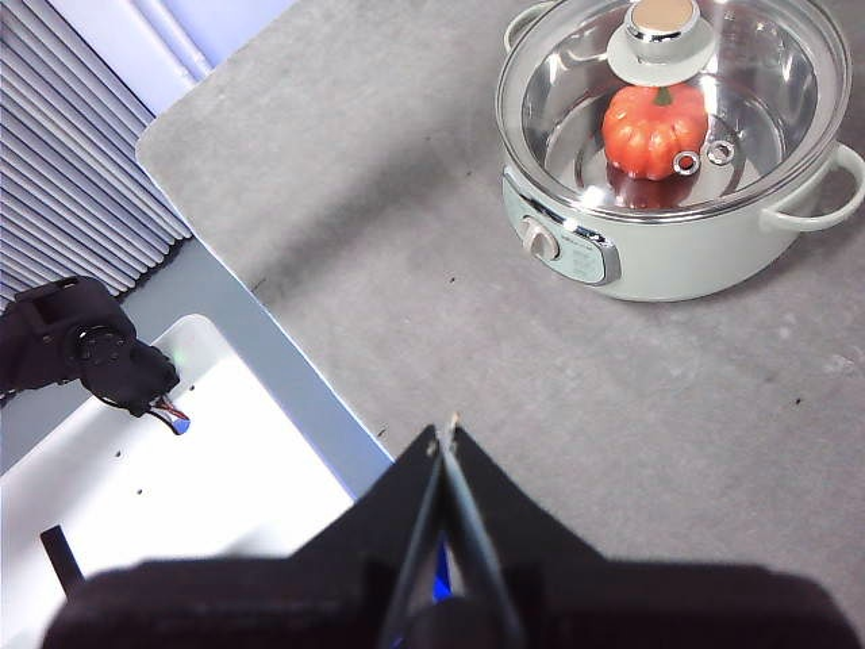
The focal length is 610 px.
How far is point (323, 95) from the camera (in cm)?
72.6
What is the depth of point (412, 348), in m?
0.556
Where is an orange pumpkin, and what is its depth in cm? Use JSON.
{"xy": [653, 125], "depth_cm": 46.3}
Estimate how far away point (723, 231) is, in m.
0.408
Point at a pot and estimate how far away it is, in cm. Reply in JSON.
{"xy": [677, 237], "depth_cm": 41.1}
